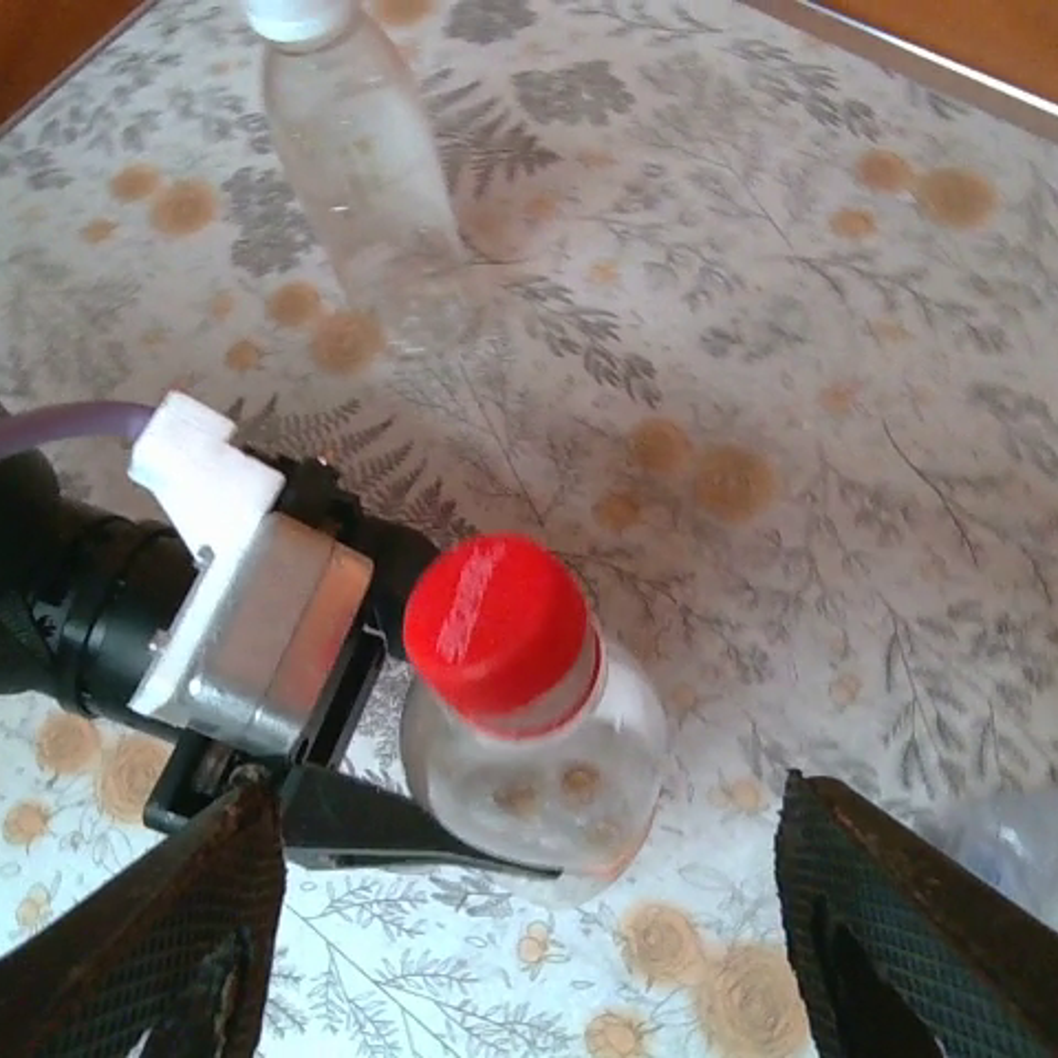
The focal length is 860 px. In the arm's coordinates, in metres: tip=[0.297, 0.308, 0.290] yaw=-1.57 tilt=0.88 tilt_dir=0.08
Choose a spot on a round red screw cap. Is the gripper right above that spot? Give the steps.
Round red screw cap: pixel (494, 624)
Going straight down, the gripper lands at: (597, 882)
Gap right in the picture ~ -0.010 m
Gap up in the picture ~ 0.036 m
Picture right, in the arm's axes = (cos(yaw), sin(yaw)) = (cos(-1.57), sin(-1.57)) = (0.001, -1.000)
Picture up, in the arm's axes = (-sin(yaw), cos(yaw)) = (1.000, 0.001)
Move = gap right * picture right + gap up * picture up = -0.010 * (0.001, -1.000) + 0.036 * (1.000, 0.001) = (0.036, 0.010) m
Target = tip + move = (0.297, 0.308) + (0.036, 0.010) = (0.333, 0.318) m
Distance to move = sqrt(0.036**2 + 0.010**2) = 0.037 m
Lined up (within 0.02 m)? 0.037 >= 0.02, so no
